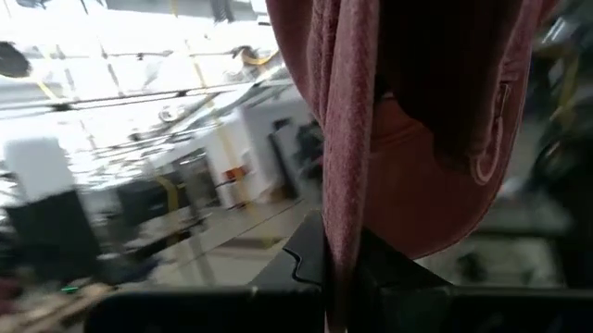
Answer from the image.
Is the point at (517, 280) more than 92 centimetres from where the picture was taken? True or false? True
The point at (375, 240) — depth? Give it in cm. About 8.1 centimetres
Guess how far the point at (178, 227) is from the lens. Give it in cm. About 274.2 centimetres
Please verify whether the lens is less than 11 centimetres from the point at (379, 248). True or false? True
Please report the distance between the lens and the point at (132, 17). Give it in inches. About 99.5 inches
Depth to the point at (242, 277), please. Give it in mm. About 3617 millimetres
